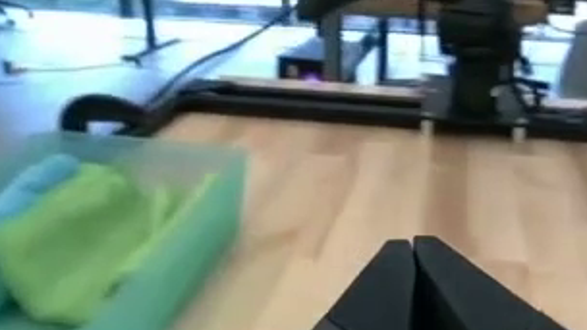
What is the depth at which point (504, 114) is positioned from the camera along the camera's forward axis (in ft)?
2.411

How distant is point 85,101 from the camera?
28.31 inches

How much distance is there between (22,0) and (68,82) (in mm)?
951

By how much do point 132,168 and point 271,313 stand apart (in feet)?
0.567

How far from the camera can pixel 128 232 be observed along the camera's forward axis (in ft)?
1.510

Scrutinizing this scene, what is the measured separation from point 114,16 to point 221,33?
0.830m

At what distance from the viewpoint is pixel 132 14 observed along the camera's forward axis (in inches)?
176.43

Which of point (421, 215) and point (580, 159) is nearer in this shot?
point (421, 215)

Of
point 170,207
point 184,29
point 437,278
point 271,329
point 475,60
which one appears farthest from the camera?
point 184,29

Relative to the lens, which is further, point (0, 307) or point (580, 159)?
point (580, 159)

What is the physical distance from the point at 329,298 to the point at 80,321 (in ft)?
0.519

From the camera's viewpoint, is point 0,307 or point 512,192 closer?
point 0,307

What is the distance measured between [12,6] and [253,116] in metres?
4.480

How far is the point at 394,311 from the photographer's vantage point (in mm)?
75

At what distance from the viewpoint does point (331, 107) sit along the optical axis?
792 millimetres

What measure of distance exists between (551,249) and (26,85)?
13.788 feet

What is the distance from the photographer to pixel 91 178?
0.465 m

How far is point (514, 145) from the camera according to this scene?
706 millimetres

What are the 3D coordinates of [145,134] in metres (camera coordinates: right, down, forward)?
(-0.164, -0.035, 0.722)

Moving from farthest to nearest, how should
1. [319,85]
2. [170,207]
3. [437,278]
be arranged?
[319,85] > [170,207] > [437,278]

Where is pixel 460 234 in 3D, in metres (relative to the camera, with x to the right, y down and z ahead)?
(0.139, 0.058, 0.509)

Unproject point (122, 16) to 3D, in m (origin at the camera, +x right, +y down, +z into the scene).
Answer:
(-1.190, -1.046, 4.500)

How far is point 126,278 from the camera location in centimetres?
33.6
